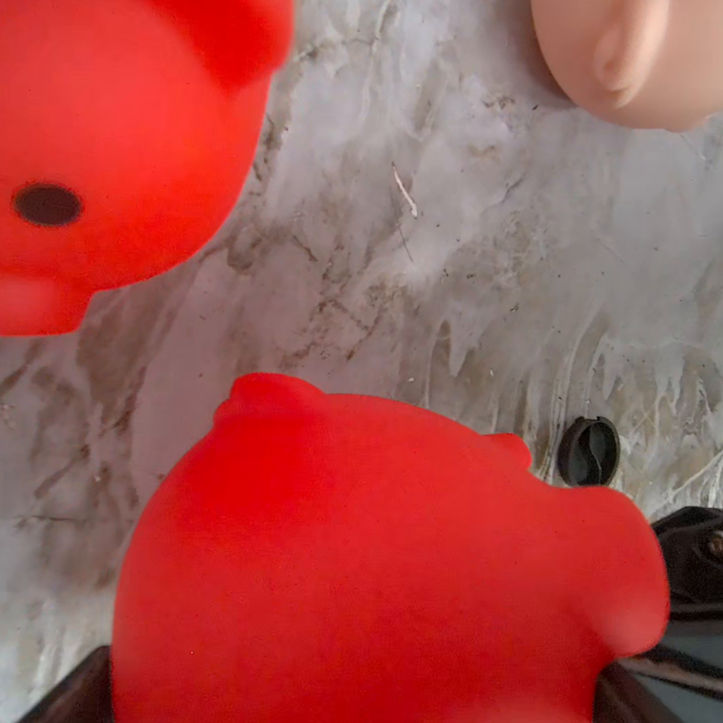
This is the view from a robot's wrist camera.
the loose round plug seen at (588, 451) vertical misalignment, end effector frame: 3.1 centimetres down
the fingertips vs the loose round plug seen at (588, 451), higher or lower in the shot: lower
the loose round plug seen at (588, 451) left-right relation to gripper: right
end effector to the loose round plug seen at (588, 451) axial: 12.5 centimetres
